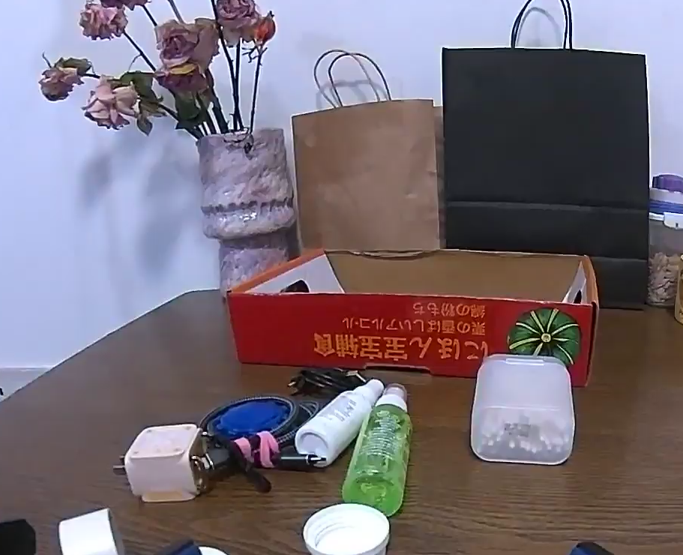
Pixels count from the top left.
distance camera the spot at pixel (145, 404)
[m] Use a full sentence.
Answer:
The z-distance from the camera to the spot at pixel (145, 404) is 0.461 m.
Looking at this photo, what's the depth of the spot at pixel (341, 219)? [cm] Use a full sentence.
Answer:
The depth of the spot at pixel (341, 219) is 77.5 cm.
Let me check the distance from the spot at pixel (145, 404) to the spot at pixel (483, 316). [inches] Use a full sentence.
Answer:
Measured point to point, the spot at pixel (145, 404) and the spot at pixel (483, 316) are 11.7 in apart.
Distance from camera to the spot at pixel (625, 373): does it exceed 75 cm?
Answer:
no
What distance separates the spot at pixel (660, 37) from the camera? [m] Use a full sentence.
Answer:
In camera coordinates, the spot at pixel (660, 37) has a depth of 0.649 m.
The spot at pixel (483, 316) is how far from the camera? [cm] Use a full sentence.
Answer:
The distance from the camera to the spot at pixel (483, 316) is 43.3 cm.
